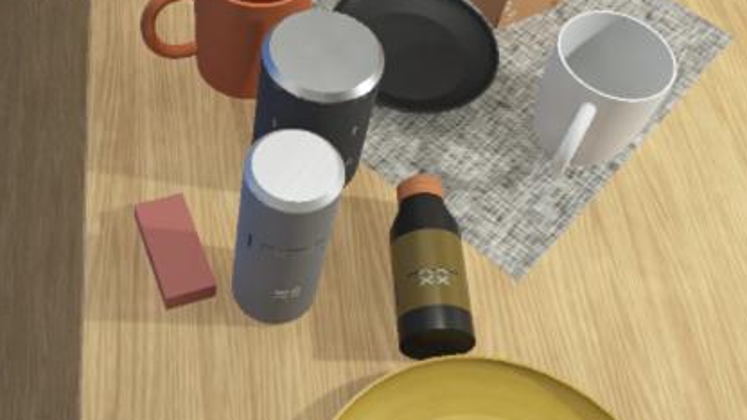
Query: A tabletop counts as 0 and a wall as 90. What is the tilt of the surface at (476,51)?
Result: Approximately 25°.
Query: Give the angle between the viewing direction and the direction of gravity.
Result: Approximately 34°.
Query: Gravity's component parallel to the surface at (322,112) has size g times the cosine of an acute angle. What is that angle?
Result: Approximately 0°.
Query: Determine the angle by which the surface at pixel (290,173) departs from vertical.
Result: Approximately 90°.
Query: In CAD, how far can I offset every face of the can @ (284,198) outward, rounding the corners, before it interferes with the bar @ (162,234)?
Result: Approximately 1.0 cm.
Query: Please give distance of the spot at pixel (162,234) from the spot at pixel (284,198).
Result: Approximately 14.4 cm.
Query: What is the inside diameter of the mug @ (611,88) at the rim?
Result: Approximately 7.6 cm.
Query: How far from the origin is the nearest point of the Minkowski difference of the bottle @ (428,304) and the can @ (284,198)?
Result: Approximately 4.5 cm.
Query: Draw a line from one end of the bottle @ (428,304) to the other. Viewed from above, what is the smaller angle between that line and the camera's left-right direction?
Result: Approximately 86°.
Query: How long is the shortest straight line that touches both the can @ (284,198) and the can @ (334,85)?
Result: Approximately 4.1 cm.
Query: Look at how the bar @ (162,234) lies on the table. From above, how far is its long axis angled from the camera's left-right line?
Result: Approximately 67°.
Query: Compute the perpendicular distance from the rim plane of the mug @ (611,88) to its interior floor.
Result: Approximately 7.8 cm.
